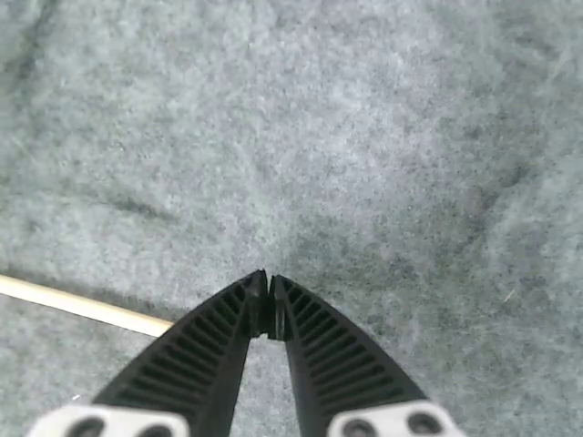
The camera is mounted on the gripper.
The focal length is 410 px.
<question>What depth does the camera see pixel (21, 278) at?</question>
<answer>Looks like 14.0 centimetres.</answer>
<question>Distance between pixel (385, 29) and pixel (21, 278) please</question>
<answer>It's about 15.1 centimetres.</answer>
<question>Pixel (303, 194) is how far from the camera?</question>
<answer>About 14.2 centimetres from the camera.</answer>
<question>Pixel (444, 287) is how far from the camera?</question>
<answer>Estimated at 14.1 centimetres.</answer>
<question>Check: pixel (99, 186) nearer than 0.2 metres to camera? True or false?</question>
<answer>true</answer>
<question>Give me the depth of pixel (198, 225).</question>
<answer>About 14.1 centimetres.</answer>
